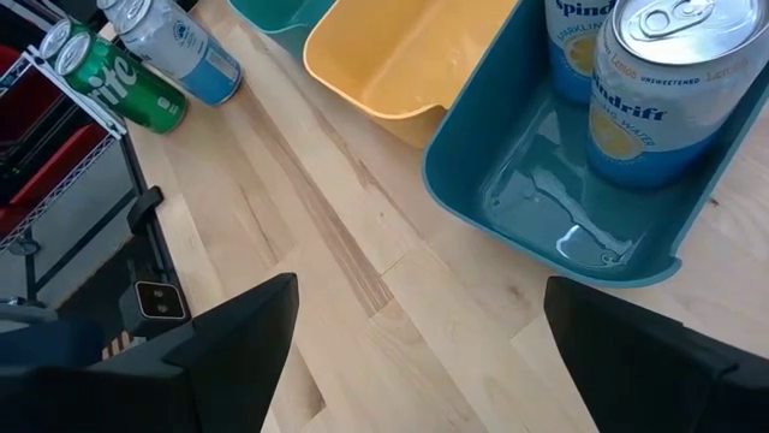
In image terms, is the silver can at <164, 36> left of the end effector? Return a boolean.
true
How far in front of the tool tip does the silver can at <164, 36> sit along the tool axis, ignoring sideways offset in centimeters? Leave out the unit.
32.7
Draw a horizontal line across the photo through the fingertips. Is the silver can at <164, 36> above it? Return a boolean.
true
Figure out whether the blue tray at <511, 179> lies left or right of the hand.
right
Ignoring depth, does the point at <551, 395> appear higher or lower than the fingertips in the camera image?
lower
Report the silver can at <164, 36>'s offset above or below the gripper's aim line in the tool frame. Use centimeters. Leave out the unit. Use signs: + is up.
9.1
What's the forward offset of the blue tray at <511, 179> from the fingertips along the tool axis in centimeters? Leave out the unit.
18.7
